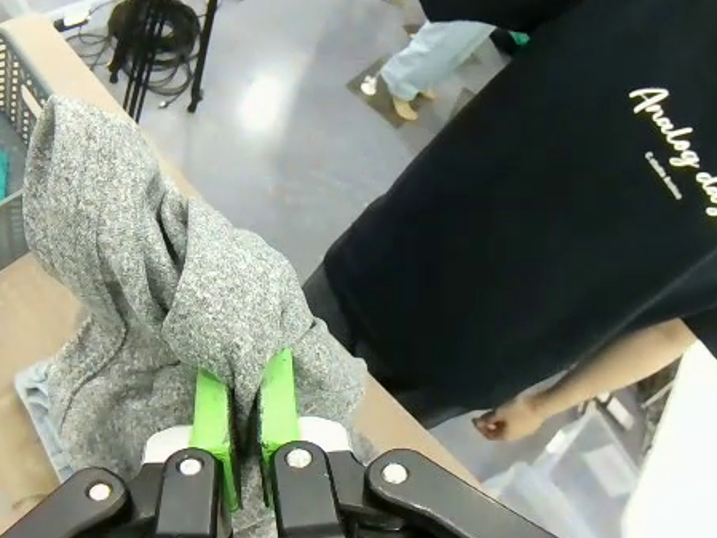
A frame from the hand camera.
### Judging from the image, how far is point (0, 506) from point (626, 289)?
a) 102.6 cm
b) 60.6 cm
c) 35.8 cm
b) 60.6 cm

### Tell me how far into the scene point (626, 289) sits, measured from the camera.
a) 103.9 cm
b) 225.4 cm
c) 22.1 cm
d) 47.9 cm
d) 47.9 cm

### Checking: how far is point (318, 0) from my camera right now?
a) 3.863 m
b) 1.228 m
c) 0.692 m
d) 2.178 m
d) 2.178 m

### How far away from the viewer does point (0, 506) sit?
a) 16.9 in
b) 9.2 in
a) 16.9 in

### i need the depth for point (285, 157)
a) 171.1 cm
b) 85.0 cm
a) 171.1 cm

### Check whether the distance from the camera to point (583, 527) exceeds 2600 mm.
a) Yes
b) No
b) No

